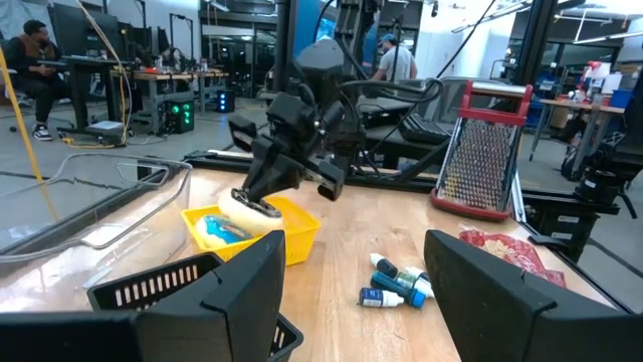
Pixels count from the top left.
Operator: vertical offset, wrist-cam image, gripper line to the small bottle at (376, 298)
[A] down: 18.4 centimeters [B] up: 18.4 centimeters
Robot: [A] down: 18.4 centimeters
Operator: vertical offset, wrist-cam image, gripper line to the black basket at (135, 292)
[A] up: 13.5 centimeters [B] down: 13.5 centimeters
Robot: [B] down: 13.5 centimeters
Operator: vertical offset, wrist-cam image, gripper line to the white cap at (376, 256)
[A] up: 18.9 centimeters [B] down: 18.9 centimeters
Robot: [B] down: 18.9 centimeters
Operator: Is the target, the black basket at (135, 292), left or right of where the fingers are?
[A] right [B] left
Robot: [B] left
